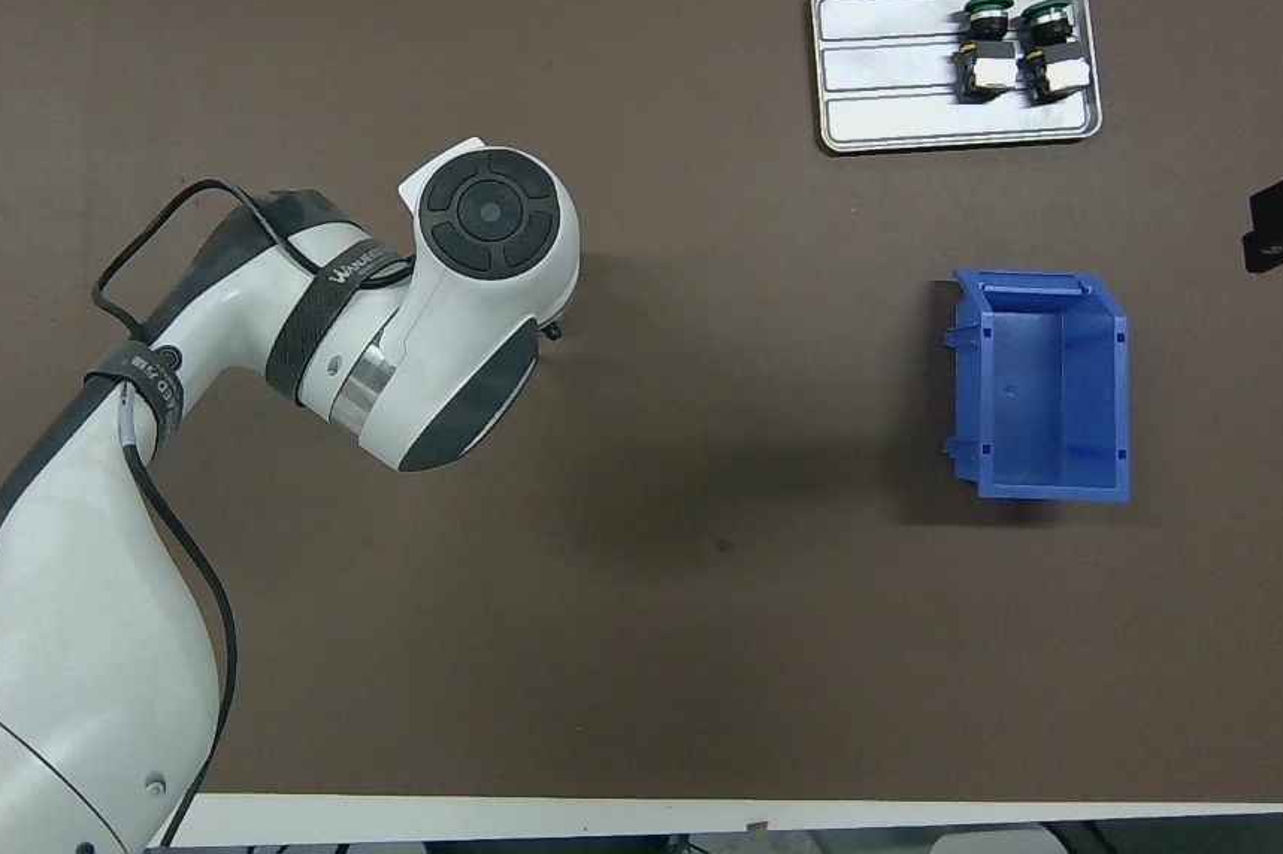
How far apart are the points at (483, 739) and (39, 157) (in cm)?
60.1
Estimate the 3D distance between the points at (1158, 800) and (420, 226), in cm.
77.1
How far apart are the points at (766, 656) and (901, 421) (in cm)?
22.1
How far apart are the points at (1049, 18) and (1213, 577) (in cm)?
47.9
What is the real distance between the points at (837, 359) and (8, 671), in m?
0.657
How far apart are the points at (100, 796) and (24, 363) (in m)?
0.565
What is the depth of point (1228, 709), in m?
0.825
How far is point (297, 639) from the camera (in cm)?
83.1
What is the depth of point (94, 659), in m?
0.377
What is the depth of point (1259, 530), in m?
0.839
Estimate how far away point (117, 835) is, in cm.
37.0
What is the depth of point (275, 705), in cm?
82.1
